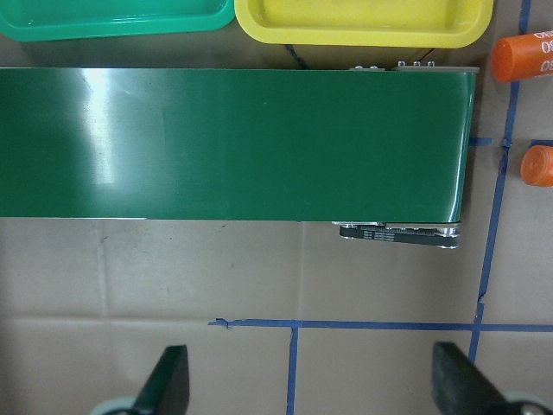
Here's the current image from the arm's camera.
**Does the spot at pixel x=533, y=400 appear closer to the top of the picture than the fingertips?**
No.

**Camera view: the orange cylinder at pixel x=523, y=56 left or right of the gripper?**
Right.

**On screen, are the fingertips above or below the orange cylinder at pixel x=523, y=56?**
Below.

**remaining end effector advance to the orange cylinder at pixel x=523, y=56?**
25.9cm.

